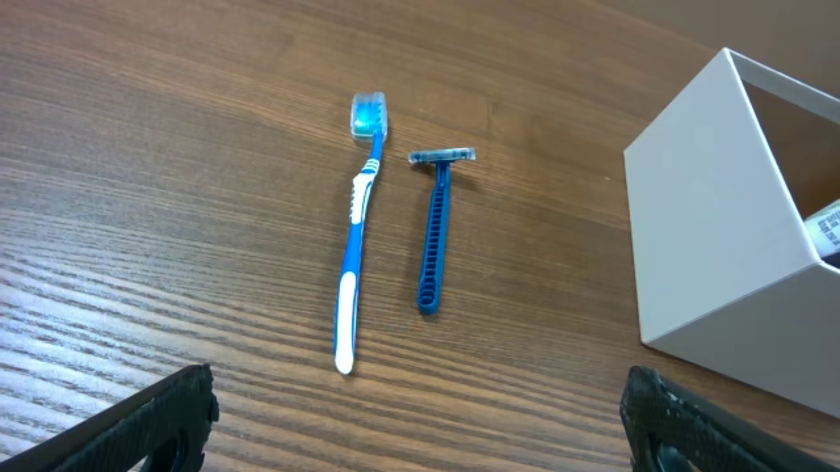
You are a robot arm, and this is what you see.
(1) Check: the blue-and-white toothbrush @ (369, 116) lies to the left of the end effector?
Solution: Yep
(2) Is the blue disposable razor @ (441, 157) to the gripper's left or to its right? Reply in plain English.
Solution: The blue disposable razor @ (441, 157) is positioned to the gripper's right.
